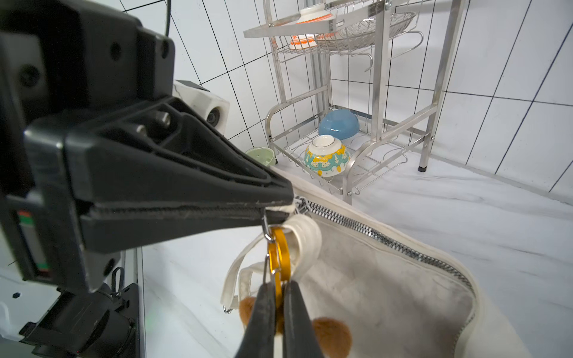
Q1. Camera distance of the surface at (441,71), in meters? Reply in plain English.
A1. The surface at (441,71) is at a depth of 0.346m.

Q2. How distant is the surface at (428,193) from the surface at (472,36), in meters? Reply in plain English.
A2. The distance separating the surface at (472,36) and the surface at (428,193) is roughly 0.281m.

Q3. What's the distance to the surface at (371,180) from the camera position, in meters? Reply in plain English.
A3. The surface at (371,180) sits 0.492m from the camera.

Q4. Who's closer to the camera, the surface at (472,36) or the surface at (68,302)? Reply in plain English.
A4. Between the surface at (472,36) and the surface at (68,302), the one that comes first in depth is the surface at (68,302).

Q5. Would the surface at (513,197) be farther from the viewpoint than the surface at (455,136)?
A5. no

